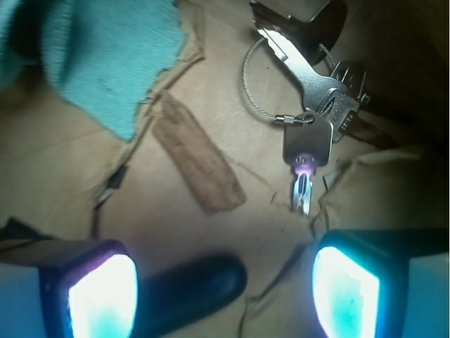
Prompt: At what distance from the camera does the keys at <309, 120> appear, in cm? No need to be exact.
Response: 12 cm

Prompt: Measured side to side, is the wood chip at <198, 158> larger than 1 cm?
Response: yes

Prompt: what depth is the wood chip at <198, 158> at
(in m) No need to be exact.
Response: 0.11 m

